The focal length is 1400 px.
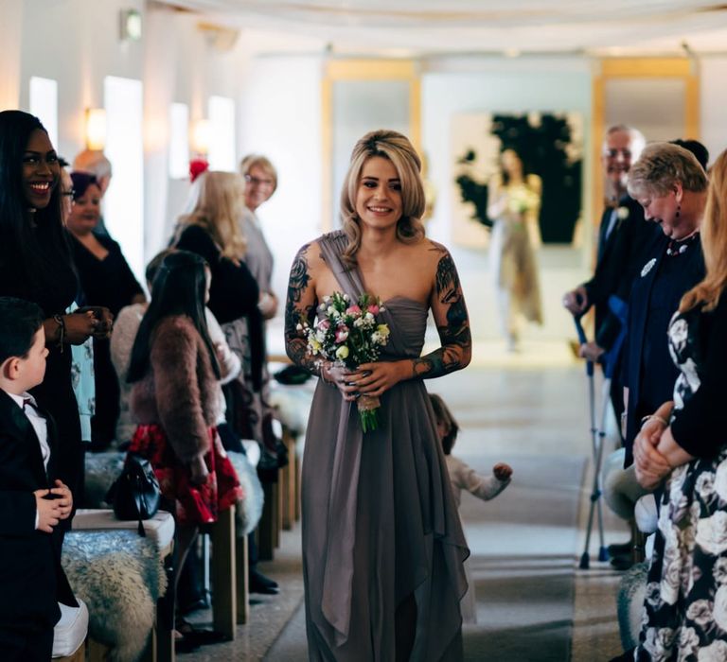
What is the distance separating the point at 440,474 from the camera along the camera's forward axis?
4.48 m

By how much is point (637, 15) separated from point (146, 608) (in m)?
10.5

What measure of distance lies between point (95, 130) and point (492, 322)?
29.9 ft

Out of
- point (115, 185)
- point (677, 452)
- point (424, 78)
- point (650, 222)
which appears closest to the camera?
point (677, 452)

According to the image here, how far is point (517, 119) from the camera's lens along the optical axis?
18359 mm

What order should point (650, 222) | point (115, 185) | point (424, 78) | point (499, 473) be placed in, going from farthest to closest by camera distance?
1. point (424, 78)
2. point (115, 185)
3. point (650, 222)
4. point (499, 473)

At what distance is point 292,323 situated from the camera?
4488mm

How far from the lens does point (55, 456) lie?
3.81 meters

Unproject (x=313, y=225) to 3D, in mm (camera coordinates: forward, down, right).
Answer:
(18719, -1415, -666)

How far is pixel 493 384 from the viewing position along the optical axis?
14.5 metres

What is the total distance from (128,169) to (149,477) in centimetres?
828

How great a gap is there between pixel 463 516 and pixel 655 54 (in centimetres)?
1104

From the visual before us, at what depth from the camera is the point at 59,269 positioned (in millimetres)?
4410

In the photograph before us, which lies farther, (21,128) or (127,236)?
(127,236)

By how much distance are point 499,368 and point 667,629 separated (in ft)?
40.3

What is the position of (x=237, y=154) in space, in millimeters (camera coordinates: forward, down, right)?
(17938, -2268, -1624)

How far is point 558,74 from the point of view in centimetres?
1827

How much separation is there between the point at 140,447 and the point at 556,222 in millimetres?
13379

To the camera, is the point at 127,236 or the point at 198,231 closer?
the point at 198,231

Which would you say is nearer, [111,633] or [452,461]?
[111,633]

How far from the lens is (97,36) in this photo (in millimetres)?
10820

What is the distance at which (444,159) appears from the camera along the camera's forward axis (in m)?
18.4

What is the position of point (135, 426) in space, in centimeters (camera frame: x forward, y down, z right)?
(622, 43, -101)
